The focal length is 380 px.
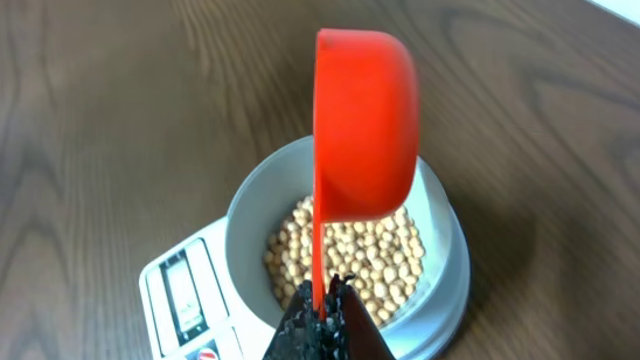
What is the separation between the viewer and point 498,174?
0.287 meters

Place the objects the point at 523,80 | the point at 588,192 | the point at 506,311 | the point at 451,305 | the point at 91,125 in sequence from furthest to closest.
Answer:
the point at 91,125 → the point at 523,80 → the point at 588,192 → the point at 506,311 → the point at 451,305

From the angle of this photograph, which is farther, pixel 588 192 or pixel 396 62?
pixel 588 192

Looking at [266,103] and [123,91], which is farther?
[123,91]

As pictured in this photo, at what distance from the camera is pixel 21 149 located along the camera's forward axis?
43.6 centimetres

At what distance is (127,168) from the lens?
1.239 ft

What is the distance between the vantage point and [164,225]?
0.330 m

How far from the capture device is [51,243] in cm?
34.8

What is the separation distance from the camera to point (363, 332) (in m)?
0.067

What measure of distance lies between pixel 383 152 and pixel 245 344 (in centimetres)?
18.4

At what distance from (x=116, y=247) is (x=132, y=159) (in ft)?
0.321

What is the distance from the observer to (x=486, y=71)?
34.3cm

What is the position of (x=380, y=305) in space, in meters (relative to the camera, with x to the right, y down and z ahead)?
(0.033, 0.069, 0.208)

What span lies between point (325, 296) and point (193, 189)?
0.283m

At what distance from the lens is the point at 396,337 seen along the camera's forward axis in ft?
0.673

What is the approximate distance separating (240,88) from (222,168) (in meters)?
0.103

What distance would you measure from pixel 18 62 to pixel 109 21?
0.148 metres

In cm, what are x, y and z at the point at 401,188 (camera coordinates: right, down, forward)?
(2.4, 0.3, 11.2)

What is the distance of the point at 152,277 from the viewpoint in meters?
0.286

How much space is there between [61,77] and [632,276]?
632mm

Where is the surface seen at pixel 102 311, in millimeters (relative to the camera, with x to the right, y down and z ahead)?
(-175, 105, 298)

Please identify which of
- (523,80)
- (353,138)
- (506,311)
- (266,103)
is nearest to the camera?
(353,138)

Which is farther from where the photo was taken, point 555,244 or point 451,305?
point 555,244
